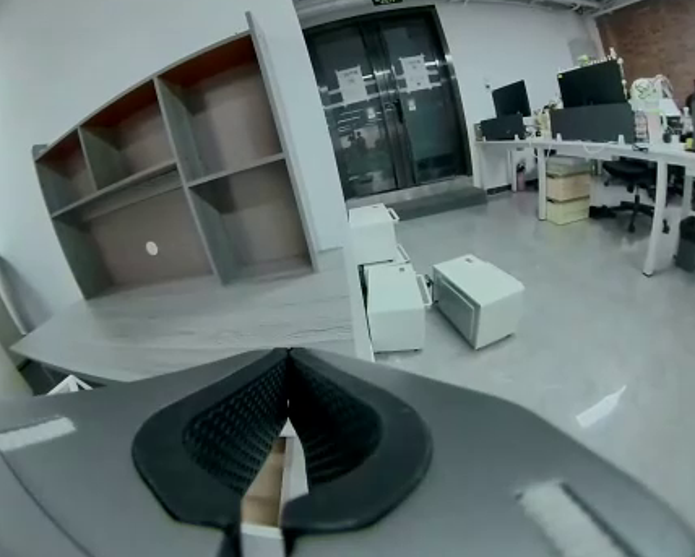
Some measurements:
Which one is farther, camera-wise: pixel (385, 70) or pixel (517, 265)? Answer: pixel (385, 70)
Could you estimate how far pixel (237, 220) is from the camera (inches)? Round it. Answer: 24
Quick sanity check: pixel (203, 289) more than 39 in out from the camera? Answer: No.
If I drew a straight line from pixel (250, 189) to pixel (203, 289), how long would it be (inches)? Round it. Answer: 12
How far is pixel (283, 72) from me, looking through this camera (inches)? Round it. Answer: 18
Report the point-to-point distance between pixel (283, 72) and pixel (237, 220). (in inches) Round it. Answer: 16
